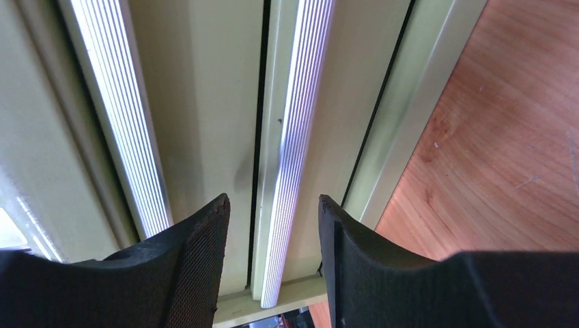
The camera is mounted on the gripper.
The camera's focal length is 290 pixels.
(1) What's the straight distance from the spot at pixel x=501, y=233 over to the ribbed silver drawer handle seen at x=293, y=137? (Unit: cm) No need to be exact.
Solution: 9 cm
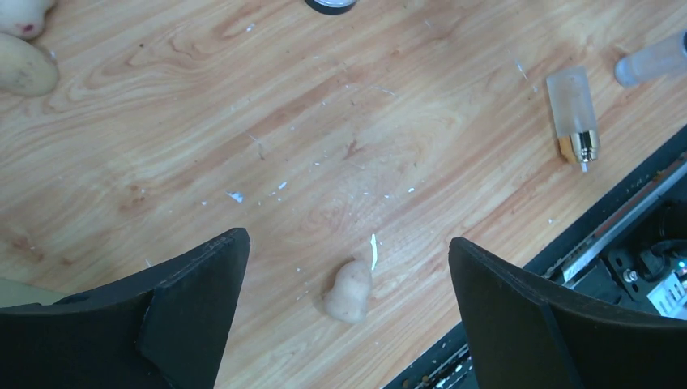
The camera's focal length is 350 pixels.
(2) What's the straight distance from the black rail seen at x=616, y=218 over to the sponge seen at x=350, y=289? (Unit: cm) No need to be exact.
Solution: 33 cm
